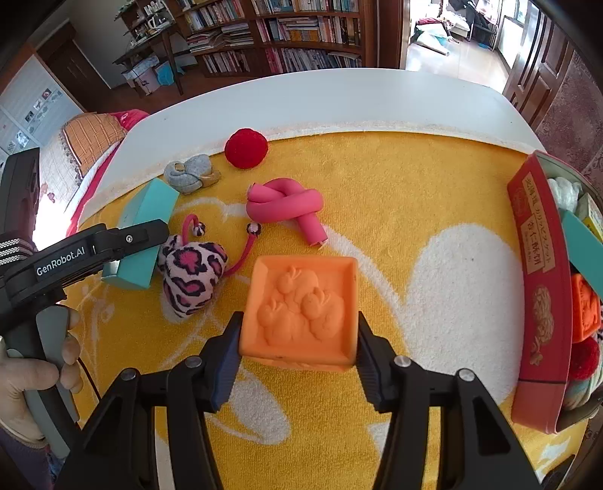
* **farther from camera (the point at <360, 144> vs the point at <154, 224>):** The point at <360, 144>.
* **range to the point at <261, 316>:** 105 millimetres.
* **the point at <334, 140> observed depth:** 213 millimetres.
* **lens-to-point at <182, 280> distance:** 145 millimetres.
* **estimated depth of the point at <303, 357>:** 93 millimetres.
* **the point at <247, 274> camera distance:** 179 millimetres.
